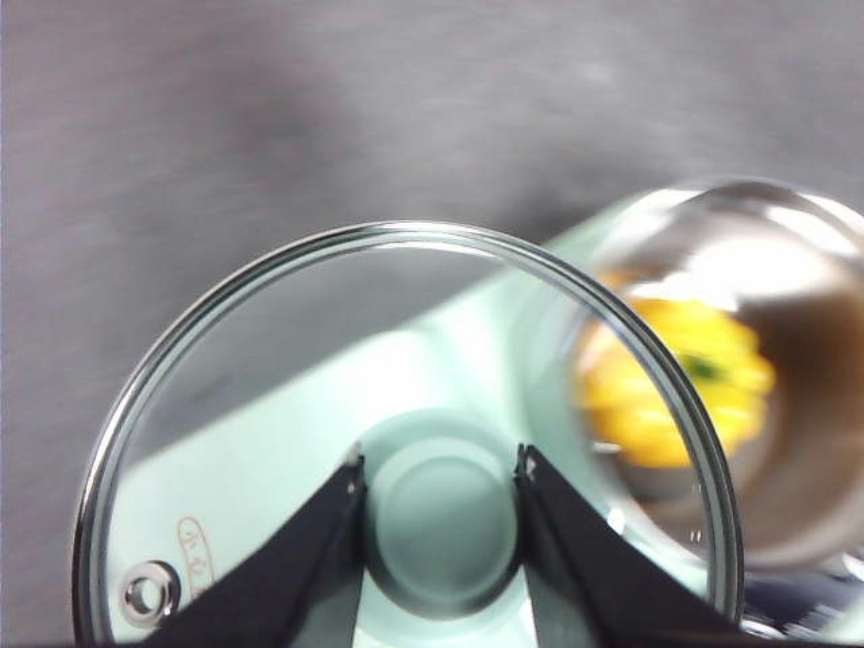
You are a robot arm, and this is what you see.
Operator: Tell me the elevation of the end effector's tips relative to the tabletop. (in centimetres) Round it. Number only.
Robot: 24
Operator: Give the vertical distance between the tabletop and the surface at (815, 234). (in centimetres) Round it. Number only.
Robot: 13
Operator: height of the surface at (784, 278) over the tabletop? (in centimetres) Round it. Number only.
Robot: 11
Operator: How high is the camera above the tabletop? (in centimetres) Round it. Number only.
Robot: 36
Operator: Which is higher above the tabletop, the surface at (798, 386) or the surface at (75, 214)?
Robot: surface at (798, 386)
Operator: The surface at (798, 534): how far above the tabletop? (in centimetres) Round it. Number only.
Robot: 10
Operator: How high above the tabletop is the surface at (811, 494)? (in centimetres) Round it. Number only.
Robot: 9
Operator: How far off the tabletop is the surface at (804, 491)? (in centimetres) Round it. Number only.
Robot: 9
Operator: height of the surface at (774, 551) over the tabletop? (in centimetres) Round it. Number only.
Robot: 10
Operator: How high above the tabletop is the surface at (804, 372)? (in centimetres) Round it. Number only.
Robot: 9
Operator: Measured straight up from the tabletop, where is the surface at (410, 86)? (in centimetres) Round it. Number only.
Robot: 0
